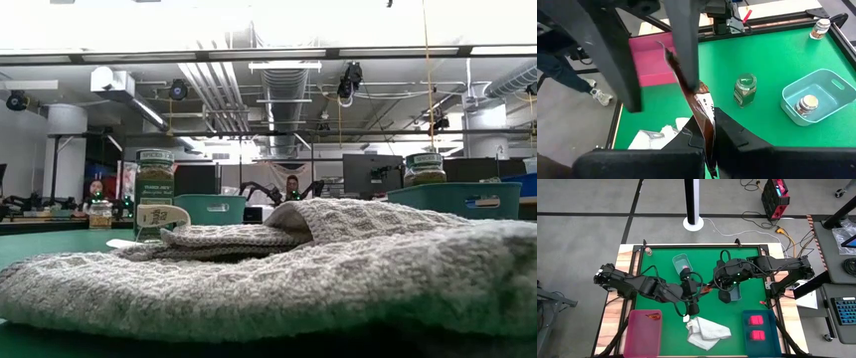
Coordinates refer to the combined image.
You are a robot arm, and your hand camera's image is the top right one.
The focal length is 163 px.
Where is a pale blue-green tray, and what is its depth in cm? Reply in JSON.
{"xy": [828, 82], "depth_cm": 42.9}
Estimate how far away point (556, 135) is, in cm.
143.2
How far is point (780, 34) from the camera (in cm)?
59.1
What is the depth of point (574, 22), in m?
0.084
